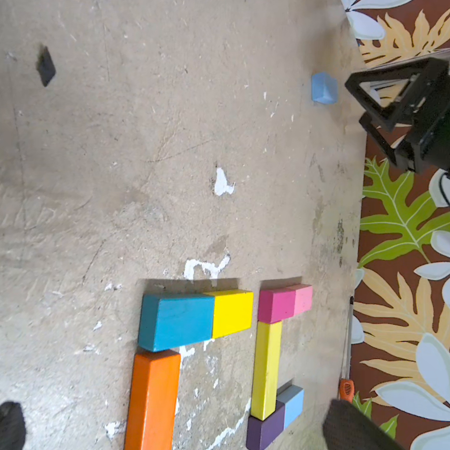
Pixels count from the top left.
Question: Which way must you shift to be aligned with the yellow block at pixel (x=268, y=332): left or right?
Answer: Right.

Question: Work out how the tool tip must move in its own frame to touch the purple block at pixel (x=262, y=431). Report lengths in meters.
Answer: 0.081 m to the right, then 0.205 m down, then 0.134 m forward.

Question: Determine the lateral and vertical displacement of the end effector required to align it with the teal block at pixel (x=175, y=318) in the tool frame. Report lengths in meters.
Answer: 0.003 m to the left, then 0.040 m down.

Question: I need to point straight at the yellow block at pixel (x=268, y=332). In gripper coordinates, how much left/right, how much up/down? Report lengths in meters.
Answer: 0.088 m to the right, then 0.126 m down.

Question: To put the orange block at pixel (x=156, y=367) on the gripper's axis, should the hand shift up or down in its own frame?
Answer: Down.

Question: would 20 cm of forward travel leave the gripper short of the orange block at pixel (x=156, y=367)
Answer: No.

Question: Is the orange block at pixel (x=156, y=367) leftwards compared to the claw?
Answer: Yes.

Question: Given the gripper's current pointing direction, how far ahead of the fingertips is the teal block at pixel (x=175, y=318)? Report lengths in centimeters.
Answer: Approximately 9.3 cm.

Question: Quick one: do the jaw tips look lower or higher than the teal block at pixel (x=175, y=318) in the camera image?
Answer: Lower.

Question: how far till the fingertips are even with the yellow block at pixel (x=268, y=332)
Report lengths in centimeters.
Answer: Approximately 17.8 cm.

